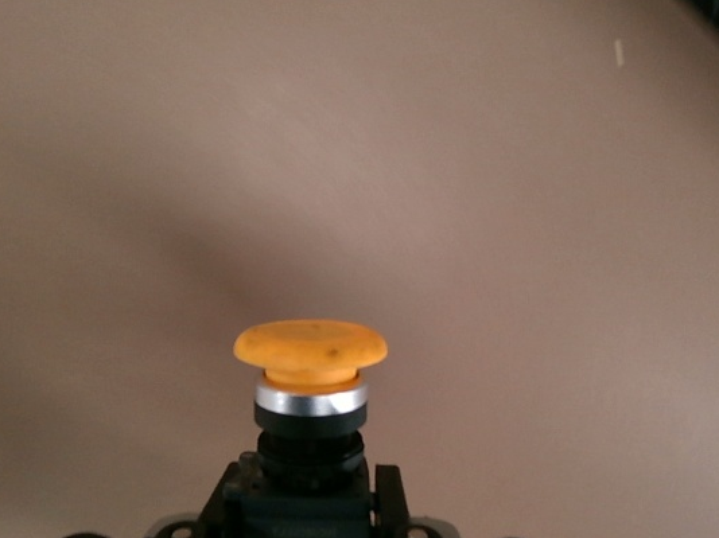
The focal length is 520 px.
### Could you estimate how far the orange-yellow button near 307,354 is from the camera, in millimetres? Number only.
138

